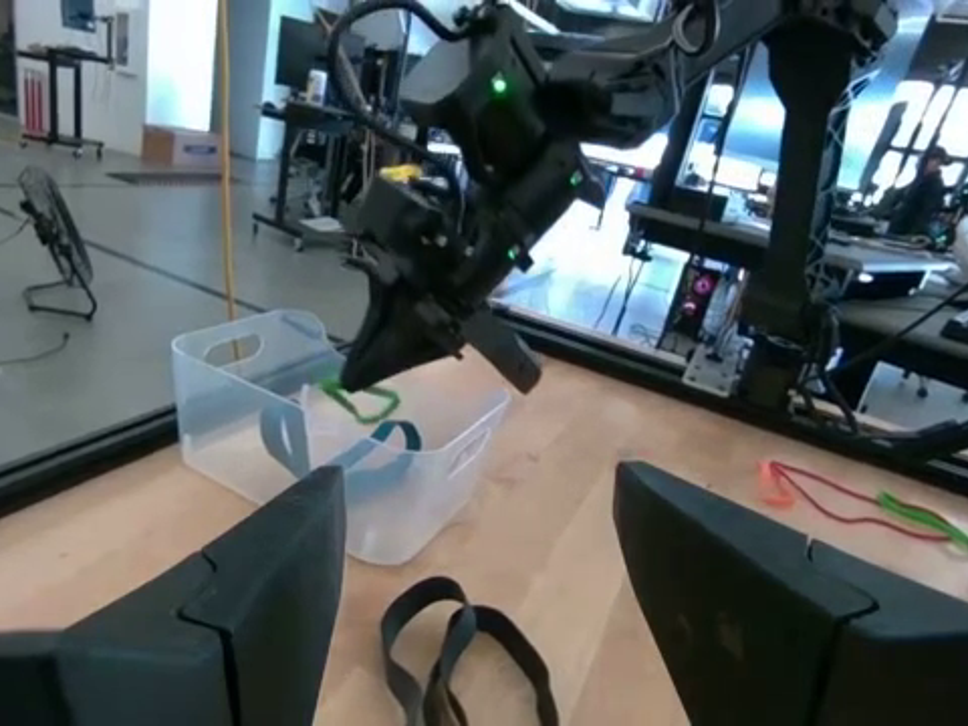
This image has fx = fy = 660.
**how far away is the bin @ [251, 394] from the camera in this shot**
approximately 0.364 metres

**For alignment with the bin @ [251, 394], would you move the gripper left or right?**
left

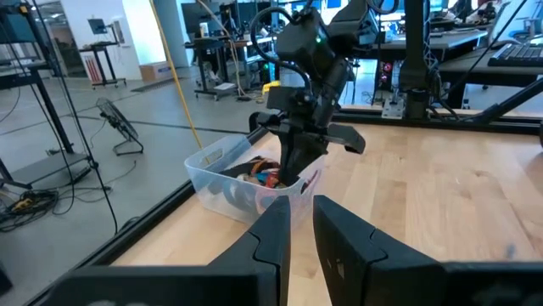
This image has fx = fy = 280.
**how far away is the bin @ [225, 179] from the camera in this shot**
approximately 0.362 metres

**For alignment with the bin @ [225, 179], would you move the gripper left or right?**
left

